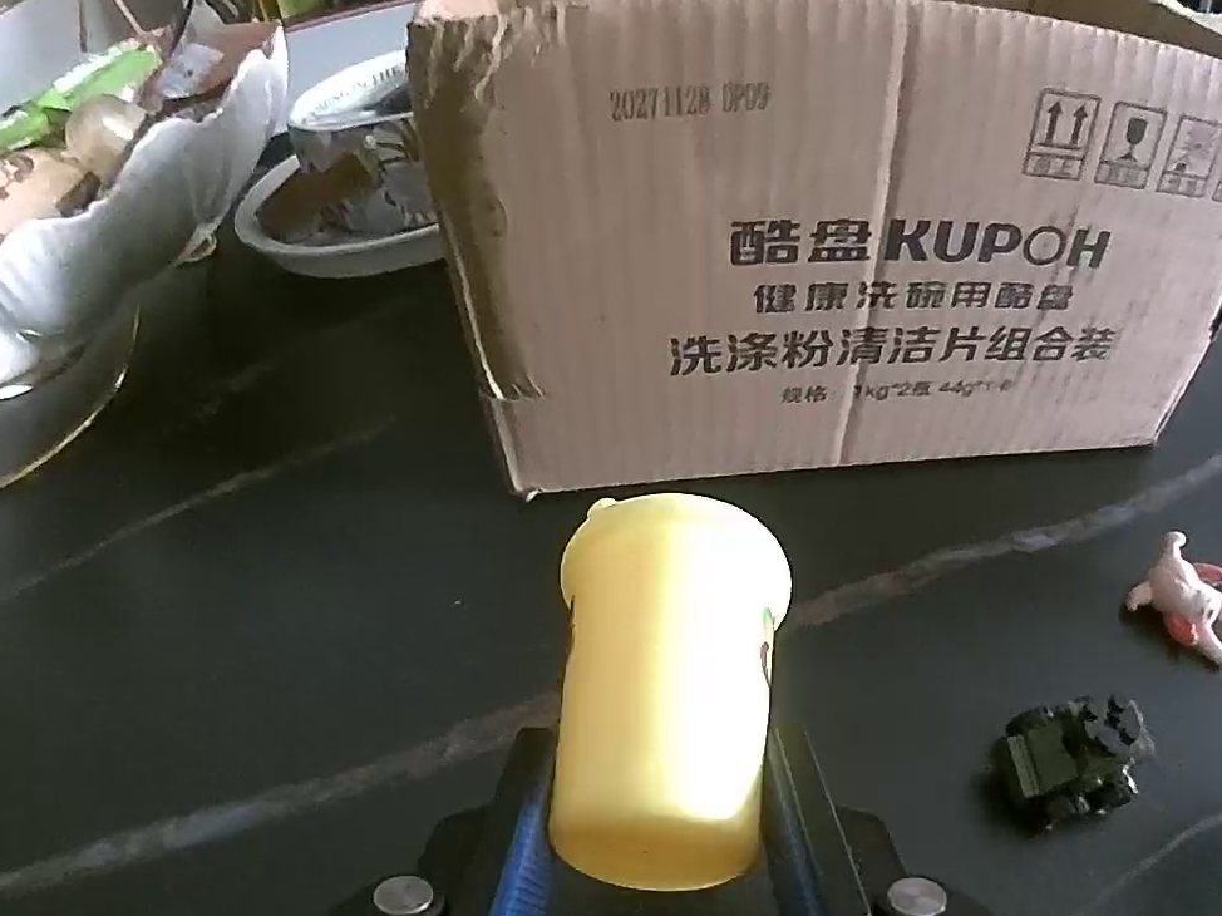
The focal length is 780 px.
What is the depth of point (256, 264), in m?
0.368
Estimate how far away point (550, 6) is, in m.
0.122
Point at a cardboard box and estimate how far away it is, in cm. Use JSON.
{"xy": [778, 191], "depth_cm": 16.0}
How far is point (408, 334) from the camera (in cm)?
30.9
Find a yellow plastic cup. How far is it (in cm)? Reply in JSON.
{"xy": [673, 587], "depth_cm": 11.8}
